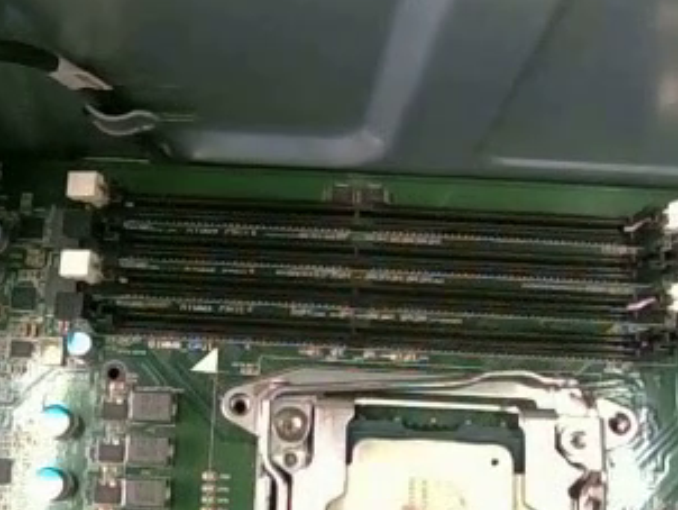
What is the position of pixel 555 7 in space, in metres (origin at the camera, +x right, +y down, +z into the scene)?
(0.038, -0.044, 0.166)

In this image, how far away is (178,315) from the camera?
8.76 inches

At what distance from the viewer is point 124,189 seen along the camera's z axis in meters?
0.222

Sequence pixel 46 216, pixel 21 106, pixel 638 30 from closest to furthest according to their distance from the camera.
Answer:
1. pixel 638 30
2. pixel 21 106
3. pixel 46 216

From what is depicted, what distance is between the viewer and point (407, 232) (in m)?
0.233

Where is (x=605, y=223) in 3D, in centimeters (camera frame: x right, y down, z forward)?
(6.7, -0.8, 23.7)

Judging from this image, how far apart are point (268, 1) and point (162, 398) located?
0.097 metres

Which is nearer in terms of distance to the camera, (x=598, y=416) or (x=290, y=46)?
(x=290, y=46)

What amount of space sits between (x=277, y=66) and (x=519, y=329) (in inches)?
3.54

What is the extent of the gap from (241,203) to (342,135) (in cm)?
3.1

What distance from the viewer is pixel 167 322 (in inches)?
8.75

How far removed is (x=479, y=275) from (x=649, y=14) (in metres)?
0.082

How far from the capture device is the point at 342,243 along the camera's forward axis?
0.758 ft

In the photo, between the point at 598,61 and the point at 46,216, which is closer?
the point at 598,61

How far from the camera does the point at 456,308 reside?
0.751 feet

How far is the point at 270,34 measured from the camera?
7.19 inches

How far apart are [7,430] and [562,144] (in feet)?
0.504

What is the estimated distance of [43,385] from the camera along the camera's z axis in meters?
0.216

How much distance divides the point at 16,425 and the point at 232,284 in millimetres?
65

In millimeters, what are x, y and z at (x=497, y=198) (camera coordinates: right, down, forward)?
(41, -14, 239)

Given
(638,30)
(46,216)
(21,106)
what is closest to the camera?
(638,30)

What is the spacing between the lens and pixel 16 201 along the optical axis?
0.229 meters

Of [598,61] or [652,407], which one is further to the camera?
[652,407]
